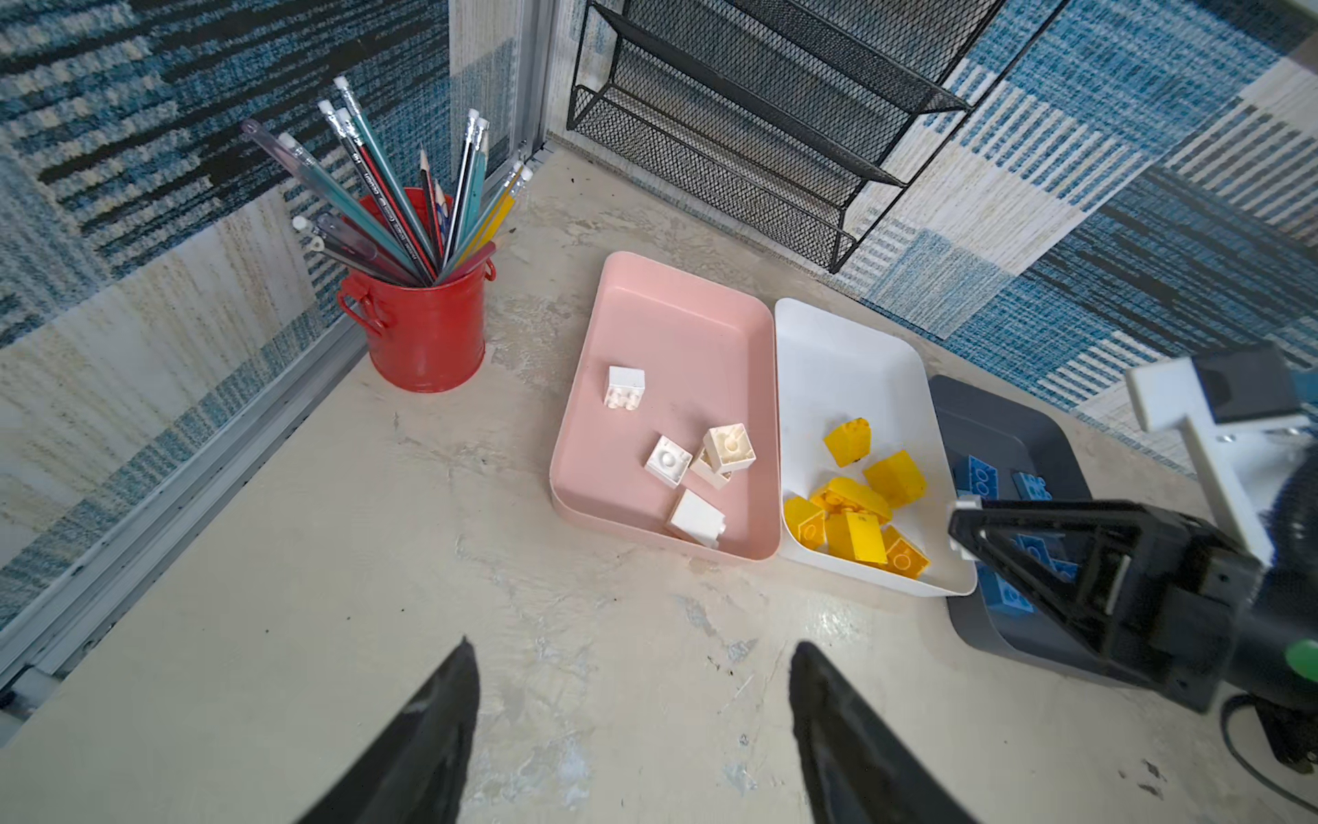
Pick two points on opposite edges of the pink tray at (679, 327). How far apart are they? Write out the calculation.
Real size ~ 19.1 cm
Edge pixels: (574, 381), (777, 436)
Apparent size = sqrt((777 - 574)**2 + (436 - 381)**2) = 210 px
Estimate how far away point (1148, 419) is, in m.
0.22
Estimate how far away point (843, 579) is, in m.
0.40
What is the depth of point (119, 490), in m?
0.31
